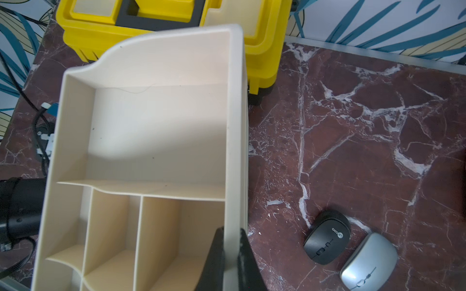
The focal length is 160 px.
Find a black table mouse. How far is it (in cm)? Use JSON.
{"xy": [326, 243], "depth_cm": 30.5}
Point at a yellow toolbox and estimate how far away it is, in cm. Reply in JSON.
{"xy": [88, 20], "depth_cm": 24.9}
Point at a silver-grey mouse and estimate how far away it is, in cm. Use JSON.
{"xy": [369, 266], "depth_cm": 29.5}
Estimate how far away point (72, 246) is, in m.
0.153
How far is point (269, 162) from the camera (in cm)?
36.1
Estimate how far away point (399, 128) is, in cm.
33.7
